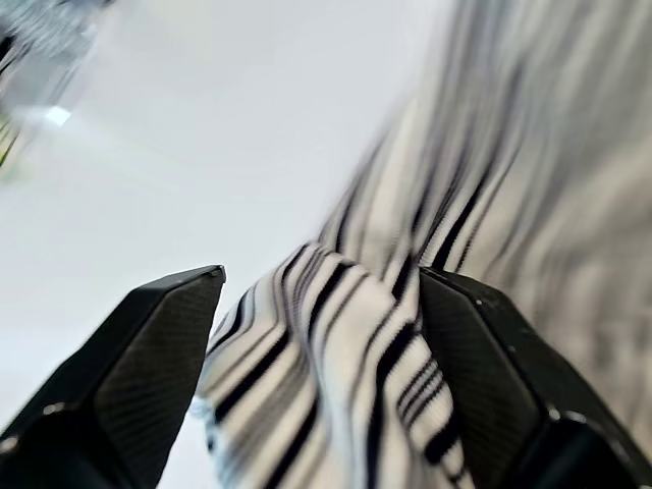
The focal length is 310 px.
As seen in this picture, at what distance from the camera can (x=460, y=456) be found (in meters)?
0.069

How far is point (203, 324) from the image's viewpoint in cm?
8.8

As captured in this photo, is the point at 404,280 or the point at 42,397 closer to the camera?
the point at 42,397

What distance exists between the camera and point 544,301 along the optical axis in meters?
0.086

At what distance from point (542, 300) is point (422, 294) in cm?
3.4

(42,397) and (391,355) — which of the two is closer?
(42,397)

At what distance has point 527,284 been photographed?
86 millimetres

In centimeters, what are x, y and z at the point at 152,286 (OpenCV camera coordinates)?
(-4.2, 0.6, 7.4)

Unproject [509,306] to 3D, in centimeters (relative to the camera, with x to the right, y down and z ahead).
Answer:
(4.0, 1.0, 6.8)

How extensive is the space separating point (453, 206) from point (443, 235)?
11 mm

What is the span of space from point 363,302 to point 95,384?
64 millimetres

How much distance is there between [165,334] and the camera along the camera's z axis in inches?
2.69

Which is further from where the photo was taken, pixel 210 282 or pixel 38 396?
pixel 210 282

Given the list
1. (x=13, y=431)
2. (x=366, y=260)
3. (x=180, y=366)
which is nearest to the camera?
(x=13, y=431)

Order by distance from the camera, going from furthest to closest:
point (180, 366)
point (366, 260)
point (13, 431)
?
point (366, 260) → point (180, 366) → point (13, 431)

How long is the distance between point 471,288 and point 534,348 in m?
0.019

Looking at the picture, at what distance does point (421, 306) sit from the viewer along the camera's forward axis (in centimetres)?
8.5

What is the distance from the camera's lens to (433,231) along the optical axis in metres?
0.103

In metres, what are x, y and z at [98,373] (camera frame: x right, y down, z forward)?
(-0.040, 0.019, 0.053)

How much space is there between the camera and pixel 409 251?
0.103m

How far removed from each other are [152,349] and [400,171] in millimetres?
91

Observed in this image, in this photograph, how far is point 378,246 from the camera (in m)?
0.106

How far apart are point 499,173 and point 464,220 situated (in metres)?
0.018
